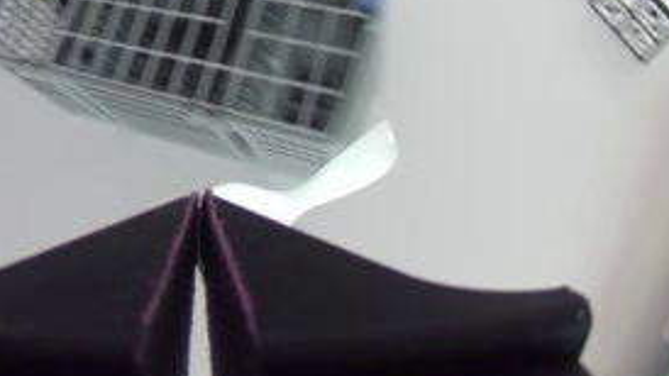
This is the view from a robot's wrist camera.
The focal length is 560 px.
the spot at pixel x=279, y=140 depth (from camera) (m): 0.25
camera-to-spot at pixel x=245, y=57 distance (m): 0.24
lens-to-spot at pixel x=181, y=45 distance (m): 0.25
